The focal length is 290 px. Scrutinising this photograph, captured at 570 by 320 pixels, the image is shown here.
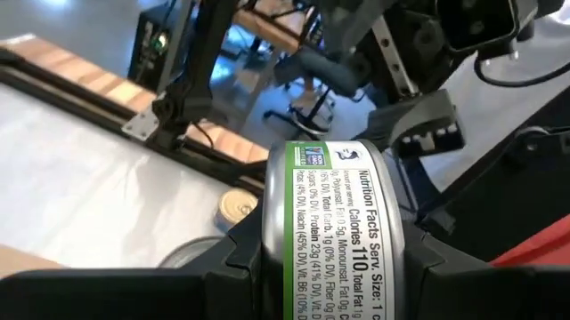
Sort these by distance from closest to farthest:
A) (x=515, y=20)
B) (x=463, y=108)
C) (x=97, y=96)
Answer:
(x=515, y=20)
(x=97, y=96)
(x=463, y=108)

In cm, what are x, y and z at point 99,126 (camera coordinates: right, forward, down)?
(-38.3, 58.1, -7.4)

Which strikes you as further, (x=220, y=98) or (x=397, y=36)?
(x=220, y=98)

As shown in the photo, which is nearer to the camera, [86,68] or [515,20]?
[515,20]

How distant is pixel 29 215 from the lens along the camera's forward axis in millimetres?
408

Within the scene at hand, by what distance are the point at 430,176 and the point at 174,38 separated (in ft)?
8.125

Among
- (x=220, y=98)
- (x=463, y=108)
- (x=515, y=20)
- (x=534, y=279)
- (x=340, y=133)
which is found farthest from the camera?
(x=340, y=133)

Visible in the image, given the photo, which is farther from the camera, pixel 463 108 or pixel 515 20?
pixel 463 108

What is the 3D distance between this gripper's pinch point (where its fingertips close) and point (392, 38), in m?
0.174

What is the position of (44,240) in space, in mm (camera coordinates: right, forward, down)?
(-337, 396, 108)

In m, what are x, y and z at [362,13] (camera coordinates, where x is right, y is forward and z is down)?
(0.048, 0.183, -0.096)

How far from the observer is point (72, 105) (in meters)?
0.571

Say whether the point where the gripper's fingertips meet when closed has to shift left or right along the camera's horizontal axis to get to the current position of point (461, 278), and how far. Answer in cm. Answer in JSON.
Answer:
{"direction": "right", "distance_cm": 1.8}

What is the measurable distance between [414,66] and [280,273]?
213 millimetres

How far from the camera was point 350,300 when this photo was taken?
0.068m

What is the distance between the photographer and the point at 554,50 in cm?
222.1

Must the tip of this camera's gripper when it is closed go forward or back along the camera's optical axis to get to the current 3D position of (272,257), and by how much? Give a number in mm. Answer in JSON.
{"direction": "back", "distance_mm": 38}

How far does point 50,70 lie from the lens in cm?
60.5

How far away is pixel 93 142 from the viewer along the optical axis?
547 millimetres

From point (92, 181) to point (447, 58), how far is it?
545 mm

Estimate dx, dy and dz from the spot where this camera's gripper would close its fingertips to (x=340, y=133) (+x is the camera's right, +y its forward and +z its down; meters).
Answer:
(0.561, 3.019, -0.337)

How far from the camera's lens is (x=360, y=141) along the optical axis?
96 mm

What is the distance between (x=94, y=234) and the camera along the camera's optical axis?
433 millimetres

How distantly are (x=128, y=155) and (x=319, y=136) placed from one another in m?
2.248

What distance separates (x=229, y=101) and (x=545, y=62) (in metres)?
2.516

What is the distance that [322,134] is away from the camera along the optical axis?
2.787 metres

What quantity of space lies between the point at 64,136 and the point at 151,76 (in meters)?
1.797
